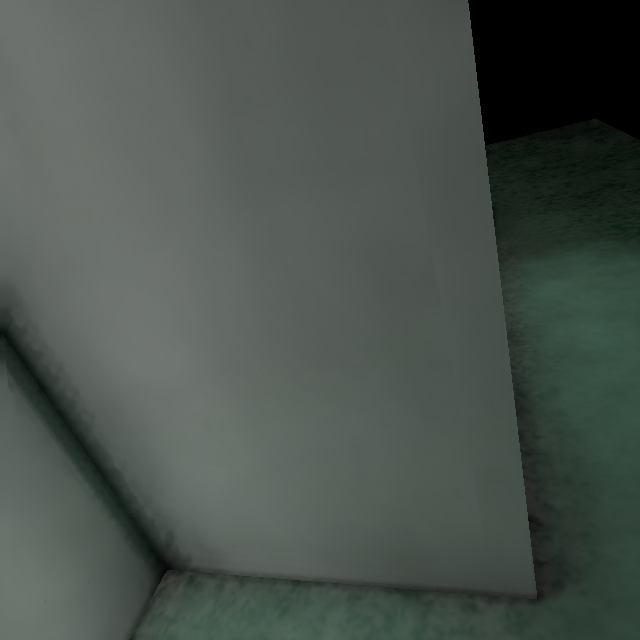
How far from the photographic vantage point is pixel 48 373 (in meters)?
1.156

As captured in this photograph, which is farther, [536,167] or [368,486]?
[536,167]

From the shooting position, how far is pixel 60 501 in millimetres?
1208

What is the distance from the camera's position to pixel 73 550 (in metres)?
1.225

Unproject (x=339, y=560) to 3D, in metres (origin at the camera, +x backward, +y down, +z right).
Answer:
(-1.264, 0.672, 0.054)

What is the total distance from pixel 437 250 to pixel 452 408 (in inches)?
13.30

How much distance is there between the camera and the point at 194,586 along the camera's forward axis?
1.453 metres

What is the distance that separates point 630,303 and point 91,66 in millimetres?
2292

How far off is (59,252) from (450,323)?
2.630 ft

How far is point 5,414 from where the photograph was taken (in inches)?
43.40

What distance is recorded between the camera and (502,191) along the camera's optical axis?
13.367 feet

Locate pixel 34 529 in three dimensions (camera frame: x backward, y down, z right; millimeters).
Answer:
(-1133, 525, -715)

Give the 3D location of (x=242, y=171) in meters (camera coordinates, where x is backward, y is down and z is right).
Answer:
(-0.758, -0.249, -0.130)

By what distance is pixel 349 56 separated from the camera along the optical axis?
63.4cm

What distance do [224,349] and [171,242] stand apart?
24.9 centimetres

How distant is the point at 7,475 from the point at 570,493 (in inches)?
60.63

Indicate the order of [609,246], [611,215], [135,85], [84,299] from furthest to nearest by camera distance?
[611,215]
[609,246]
[84,299]
[135,85]

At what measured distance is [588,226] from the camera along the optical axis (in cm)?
293.9

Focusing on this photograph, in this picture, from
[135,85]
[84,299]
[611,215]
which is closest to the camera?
[135,85]

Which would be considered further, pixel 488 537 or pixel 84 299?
pixel 488 537

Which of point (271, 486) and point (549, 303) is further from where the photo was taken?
point (549, 303)

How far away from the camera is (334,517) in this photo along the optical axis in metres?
1.171

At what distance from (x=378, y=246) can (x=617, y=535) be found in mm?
1096
